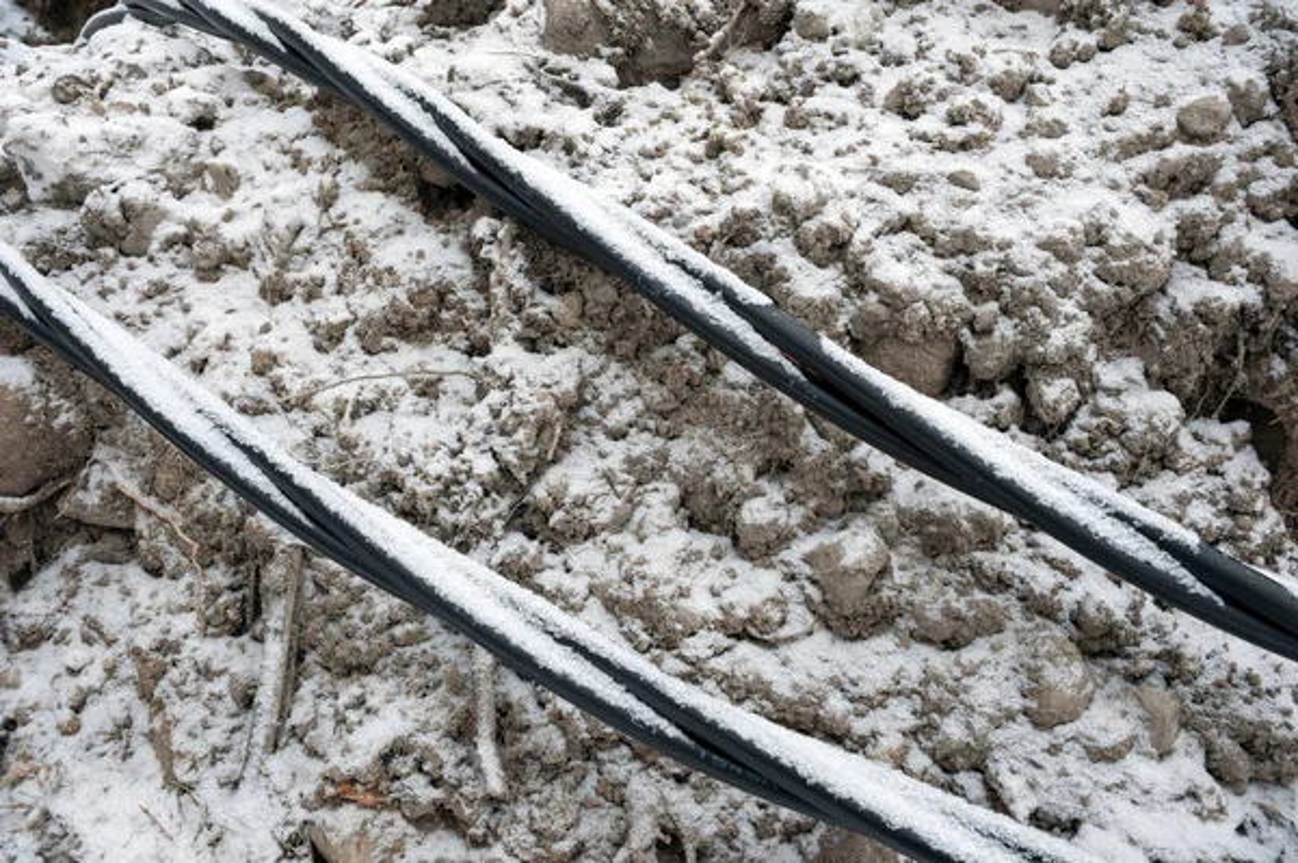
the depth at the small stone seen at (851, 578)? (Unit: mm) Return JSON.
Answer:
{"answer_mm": 1012}
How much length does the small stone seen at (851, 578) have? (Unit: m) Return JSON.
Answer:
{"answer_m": 0.090}
